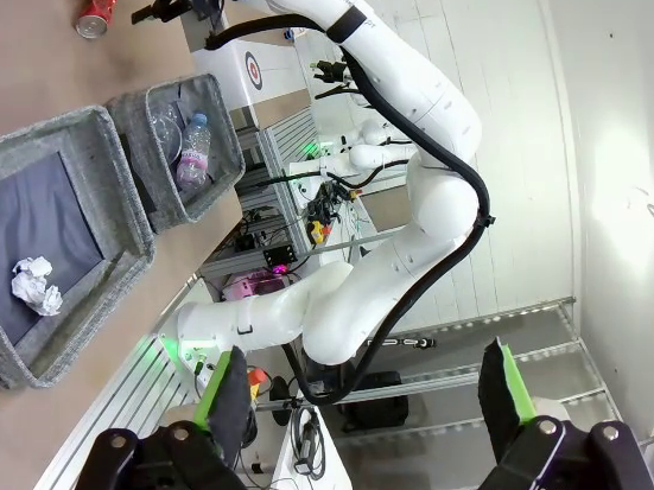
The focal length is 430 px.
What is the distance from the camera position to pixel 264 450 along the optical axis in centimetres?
108.7

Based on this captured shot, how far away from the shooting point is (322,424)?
1.306 metres

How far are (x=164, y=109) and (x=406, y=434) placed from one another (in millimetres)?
3187

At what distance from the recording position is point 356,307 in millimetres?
749

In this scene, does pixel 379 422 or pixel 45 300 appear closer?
pixel 45 300

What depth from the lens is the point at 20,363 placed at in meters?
0.294

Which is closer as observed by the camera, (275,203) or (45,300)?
(45,300)

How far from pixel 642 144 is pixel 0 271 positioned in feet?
8.915

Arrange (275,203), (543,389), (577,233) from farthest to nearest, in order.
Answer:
(577,233), (543,389), (275,203)

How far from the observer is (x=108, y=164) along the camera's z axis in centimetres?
50.6

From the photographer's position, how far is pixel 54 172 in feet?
1.507

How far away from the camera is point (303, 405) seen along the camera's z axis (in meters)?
1.179

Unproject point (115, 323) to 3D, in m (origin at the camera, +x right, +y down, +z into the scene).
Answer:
(-0.289, 0.107, 0.535)

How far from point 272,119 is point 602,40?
2074 mm

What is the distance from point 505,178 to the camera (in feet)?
10.989

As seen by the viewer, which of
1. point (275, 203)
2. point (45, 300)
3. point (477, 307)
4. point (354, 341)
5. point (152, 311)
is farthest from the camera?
point (477, 307)

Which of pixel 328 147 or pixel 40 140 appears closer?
pixel 40 140

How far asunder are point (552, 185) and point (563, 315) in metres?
1.299

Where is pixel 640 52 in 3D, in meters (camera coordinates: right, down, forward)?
(1.650, -1.025, 1.682)

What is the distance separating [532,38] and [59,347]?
3.503 metres

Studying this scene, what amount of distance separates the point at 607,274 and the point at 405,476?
7.110 ft

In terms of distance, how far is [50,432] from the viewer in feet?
1.234

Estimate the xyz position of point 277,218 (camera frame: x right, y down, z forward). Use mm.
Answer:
(-268, -140, 2305)
